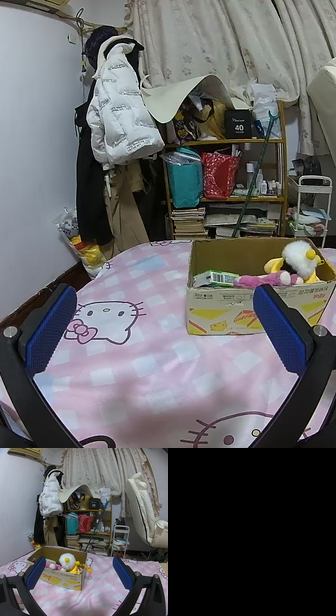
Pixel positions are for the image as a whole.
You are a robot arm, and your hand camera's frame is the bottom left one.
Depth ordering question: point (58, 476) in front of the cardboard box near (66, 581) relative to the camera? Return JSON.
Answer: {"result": false}
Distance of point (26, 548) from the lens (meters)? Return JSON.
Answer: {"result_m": 1.122}
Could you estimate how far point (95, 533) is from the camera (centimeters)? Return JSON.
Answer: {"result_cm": 112.1}
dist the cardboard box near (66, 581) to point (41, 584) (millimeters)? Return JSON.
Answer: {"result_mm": 139}
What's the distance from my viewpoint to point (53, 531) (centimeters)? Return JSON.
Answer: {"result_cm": 120.9}
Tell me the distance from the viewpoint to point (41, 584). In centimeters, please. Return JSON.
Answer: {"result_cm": 26.2}
